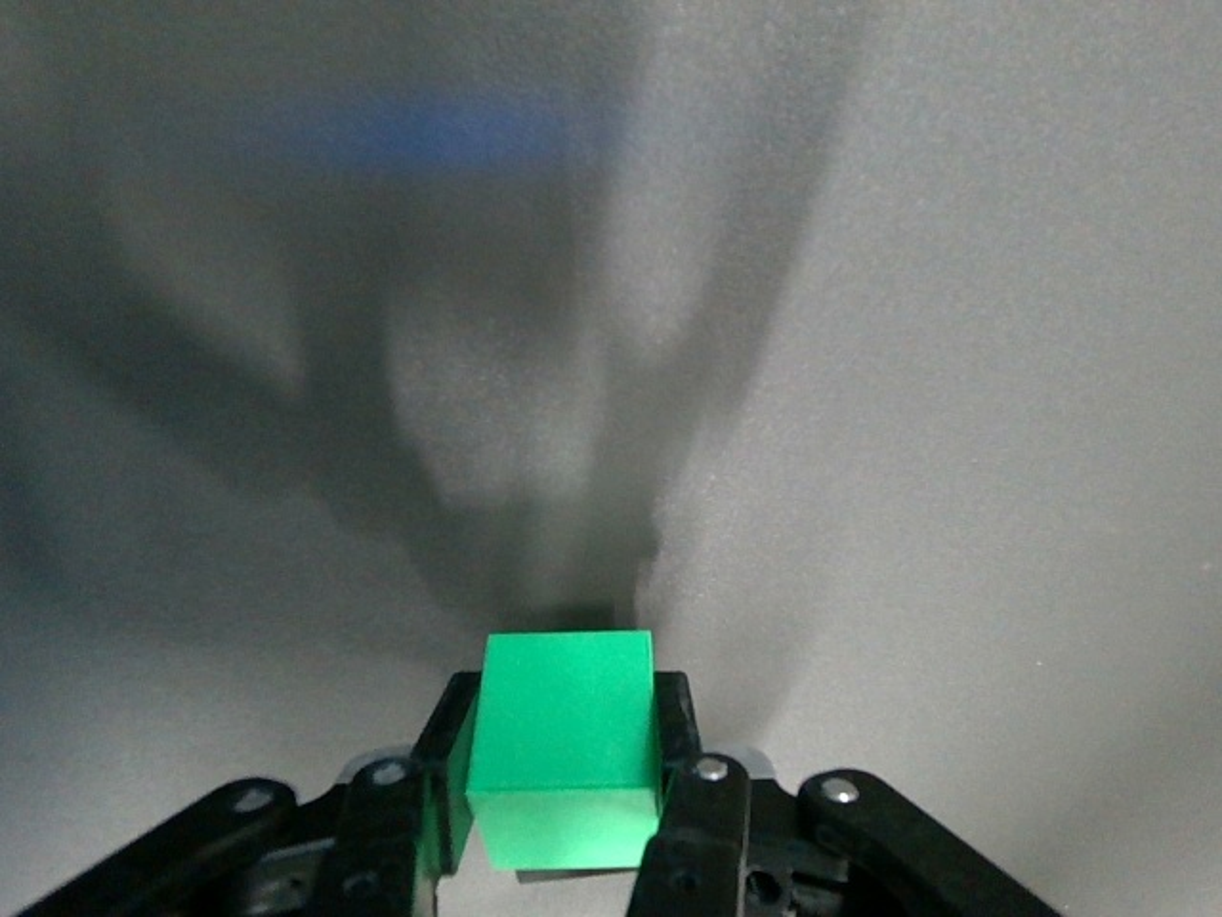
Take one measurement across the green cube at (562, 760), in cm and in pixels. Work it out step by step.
Physical size: about 4.8 cm
Endpoints: (562, 633), (562, 874)
Size in the image = 874 - 633 = 241 px
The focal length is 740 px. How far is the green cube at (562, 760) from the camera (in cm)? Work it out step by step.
Depth = focal length * physical size / size in the image = 740 * 4.8 / 241 = 14.7 cm
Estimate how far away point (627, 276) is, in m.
0.128
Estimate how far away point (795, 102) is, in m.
0.113
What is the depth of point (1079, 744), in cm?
22.9
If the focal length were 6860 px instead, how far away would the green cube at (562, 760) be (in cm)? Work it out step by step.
Depth = focal length * physical size / size in the image = 6860 * 4.8 / 241 = 136.6 cm
